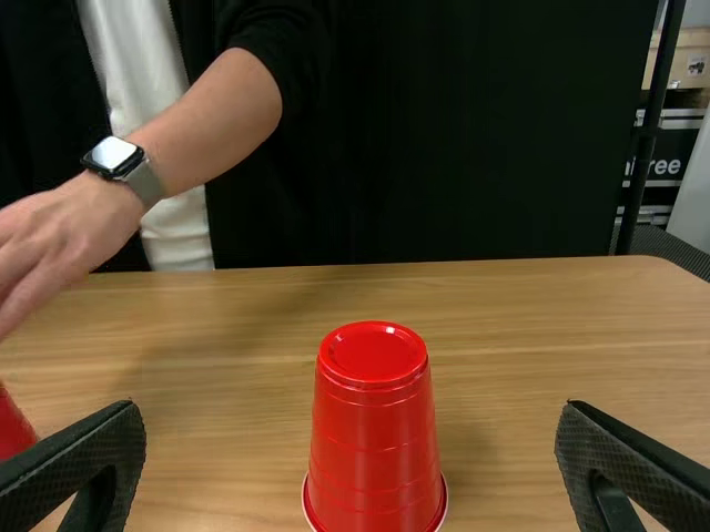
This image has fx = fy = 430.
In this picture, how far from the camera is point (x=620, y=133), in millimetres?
833 millimetres

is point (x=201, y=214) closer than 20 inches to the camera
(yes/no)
No

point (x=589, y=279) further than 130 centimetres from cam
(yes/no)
No

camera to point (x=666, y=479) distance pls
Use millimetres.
62 millimetres

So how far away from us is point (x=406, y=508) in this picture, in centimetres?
23.5 centimetres

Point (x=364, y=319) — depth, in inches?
19.6 inches

